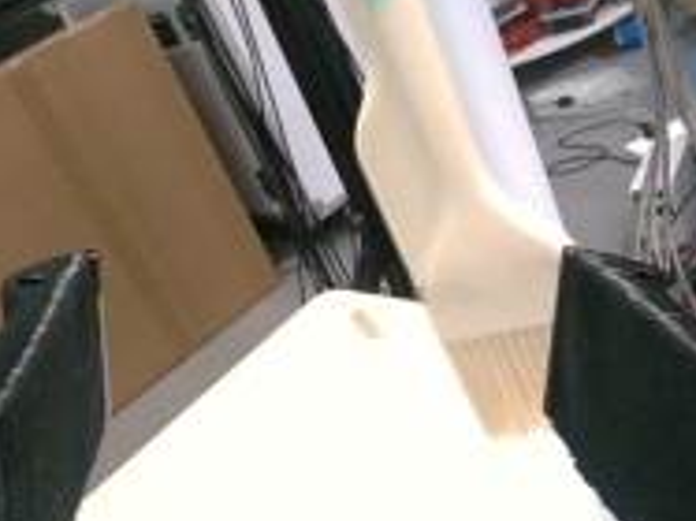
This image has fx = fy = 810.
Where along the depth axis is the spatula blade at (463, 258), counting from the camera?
Approximately 0.211 m.
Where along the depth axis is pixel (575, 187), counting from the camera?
Approximately 2.150 m.
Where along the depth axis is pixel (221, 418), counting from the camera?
Approximately 0.648 m.
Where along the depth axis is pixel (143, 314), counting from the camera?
Approximately 2.115 m.
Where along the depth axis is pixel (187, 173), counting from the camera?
Approximately 2.178 m.
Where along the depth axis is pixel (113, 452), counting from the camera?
Approximately 1.944 m.
